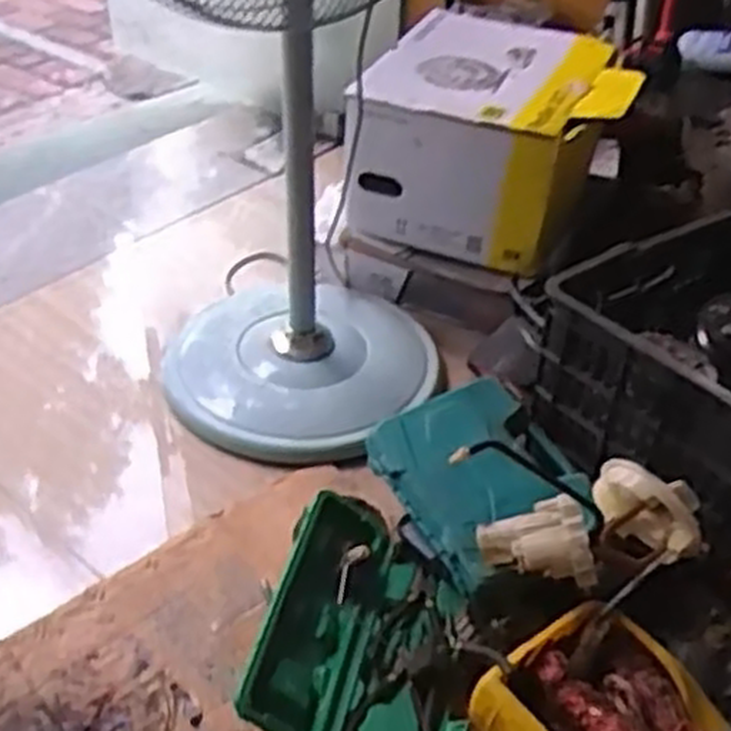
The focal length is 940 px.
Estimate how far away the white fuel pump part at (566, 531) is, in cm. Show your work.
Edge pixels: (483, 559), (695, 494)
True span: about 22.3 cm
Span in pixels = sqrt((695 - 483)^2 + (559 - 494)^2) = 222 px
Distance from the camera = focal length * true span / span in pixels = 940 * 22.3 / 222 = 94.4 cm
